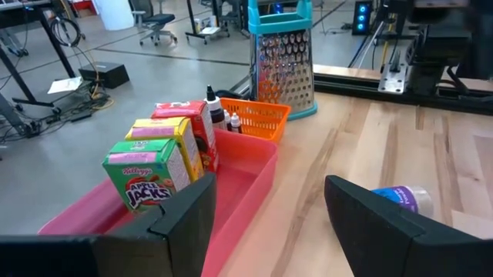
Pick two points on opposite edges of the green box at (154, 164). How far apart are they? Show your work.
True size ≈ 8.4 cm
Edges: (114, 184), (179, 152)
Apparent size = √((179 − 114)² + (184 − 152)²) = 72 px
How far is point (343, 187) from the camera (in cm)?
9.1
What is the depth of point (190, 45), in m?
4.064
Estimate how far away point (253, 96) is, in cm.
53.1
